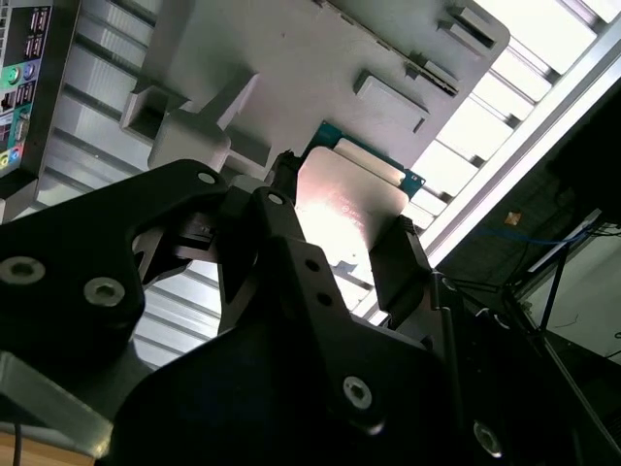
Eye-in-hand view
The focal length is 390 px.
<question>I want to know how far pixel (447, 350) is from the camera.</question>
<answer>3.4 inches</answer>
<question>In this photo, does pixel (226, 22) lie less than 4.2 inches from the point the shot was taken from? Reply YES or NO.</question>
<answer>NO</answer>
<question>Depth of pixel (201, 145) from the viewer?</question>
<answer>6.5 inches</answer>
